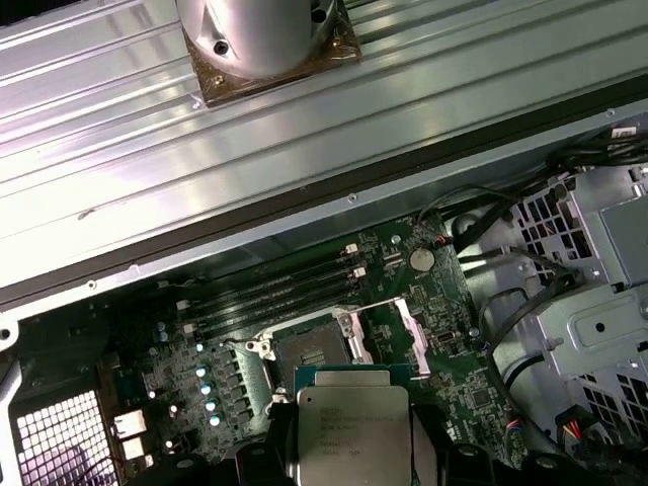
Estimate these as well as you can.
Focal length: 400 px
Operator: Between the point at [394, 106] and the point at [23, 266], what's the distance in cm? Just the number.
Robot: 38.6
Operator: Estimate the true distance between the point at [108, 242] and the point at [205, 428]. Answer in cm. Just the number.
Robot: 19.4
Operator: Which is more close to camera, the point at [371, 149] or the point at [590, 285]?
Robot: point at [590, 285]
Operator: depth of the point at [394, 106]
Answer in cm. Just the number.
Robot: 38.3
